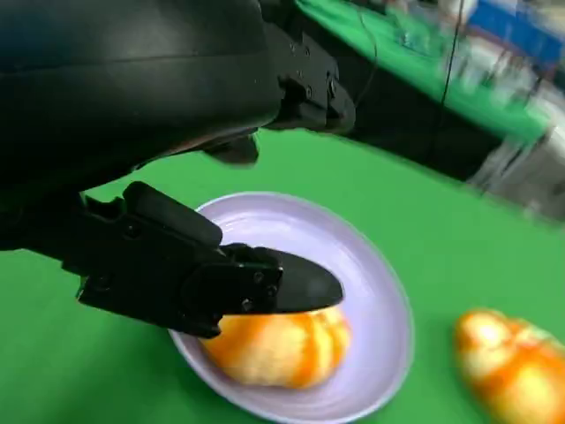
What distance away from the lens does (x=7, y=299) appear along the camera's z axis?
0.666ft

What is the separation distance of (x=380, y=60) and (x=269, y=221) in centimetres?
54.1

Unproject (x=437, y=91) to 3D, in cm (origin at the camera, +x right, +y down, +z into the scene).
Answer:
(30.8, -25.1, 70.9)

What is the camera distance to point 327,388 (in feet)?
0.702

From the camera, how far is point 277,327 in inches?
7.63

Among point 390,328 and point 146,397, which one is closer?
point 146,397

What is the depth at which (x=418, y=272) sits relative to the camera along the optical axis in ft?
1.085

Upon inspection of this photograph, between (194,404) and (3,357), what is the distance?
10.2 cm

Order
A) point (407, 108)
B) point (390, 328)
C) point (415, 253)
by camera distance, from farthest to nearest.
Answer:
point (407, 108)
point (415, 253)
point (390, 328)

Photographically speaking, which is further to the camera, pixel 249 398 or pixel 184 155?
pixel 184 155

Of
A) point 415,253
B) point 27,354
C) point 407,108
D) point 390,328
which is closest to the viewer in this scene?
point 27,354

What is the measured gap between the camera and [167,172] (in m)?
0.333

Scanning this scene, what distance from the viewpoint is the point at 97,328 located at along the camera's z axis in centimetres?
20.5

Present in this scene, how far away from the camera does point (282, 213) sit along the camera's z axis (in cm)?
32.0

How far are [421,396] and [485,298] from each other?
0.145 metres

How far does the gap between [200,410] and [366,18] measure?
893 mm

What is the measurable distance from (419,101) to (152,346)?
2.317 feet

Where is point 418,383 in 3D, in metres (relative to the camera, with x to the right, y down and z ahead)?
(0.093, 0.120, 0.243)

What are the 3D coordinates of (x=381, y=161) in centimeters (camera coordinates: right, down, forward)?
(13.1, -7.3, 48.4)

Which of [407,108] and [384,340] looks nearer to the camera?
[384,340]

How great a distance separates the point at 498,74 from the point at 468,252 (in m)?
0.586

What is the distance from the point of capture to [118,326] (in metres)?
0.210

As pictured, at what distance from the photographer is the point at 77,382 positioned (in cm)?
18.2
